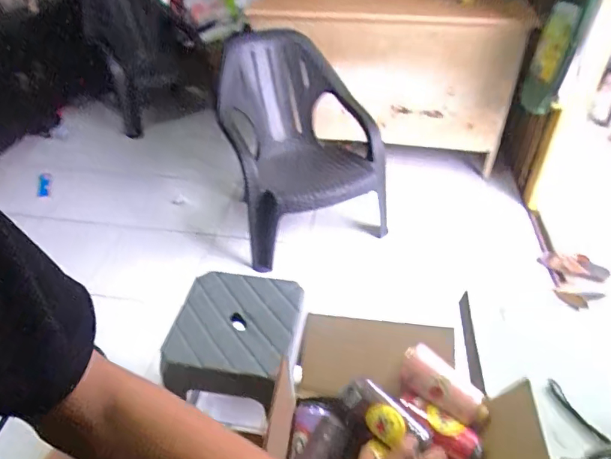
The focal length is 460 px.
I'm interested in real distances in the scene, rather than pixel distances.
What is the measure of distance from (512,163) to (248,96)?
1.23 meters

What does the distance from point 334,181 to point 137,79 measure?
130.3 cm

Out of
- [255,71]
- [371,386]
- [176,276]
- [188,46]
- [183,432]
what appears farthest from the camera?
[188,46]

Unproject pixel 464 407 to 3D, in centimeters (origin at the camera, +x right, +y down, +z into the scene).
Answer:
(19.6, 21.8, 57.1)

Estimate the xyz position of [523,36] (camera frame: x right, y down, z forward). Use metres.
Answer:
(0.722, -0.638, 1.541)

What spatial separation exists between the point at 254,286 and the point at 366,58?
1139 millimetres

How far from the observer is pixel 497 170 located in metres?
2.20

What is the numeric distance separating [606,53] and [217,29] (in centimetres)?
166.7

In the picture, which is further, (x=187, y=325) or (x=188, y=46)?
(x=188, y=46)

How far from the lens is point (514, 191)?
2.30m

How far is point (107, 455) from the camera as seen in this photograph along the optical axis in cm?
35.1

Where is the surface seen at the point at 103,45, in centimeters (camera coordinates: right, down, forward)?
(-104.7, -95.1, 240.8)

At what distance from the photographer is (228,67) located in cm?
169.9

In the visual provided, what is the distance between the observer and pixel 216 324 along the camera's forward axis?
3.316ft

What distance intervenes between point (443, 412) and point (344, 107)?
4.692ft

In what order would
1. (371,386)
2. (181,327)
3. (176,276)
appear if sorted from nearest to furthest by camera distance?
(371,386)
(181,327)
(176,276)

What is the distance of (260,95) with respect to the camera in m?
1.73

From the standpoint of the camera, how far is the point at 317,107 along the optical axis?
2010mm

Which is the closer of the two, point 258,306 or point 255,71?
point 258,306

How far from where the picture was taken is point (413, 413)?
57.7 centimetres

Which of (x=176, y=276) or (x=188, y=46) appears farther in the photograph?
(x=188, y=46)

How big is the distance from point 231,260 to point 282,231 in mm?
343

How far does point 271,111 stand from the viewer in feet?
5.96
